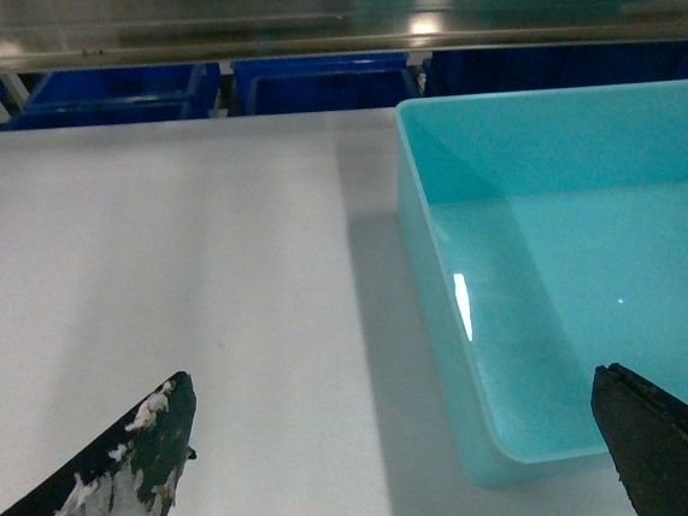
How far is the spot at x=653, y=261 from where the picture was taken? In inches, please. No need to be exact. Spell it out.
fifteen inches
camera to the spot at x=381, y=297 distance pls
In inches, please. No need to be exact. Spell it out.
fourteen inches
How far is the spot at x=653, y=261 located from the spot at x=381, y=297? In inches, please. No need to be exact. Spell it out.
eight inches
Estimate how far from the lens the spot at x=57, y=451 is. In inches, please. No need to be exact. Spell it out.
twelve inches
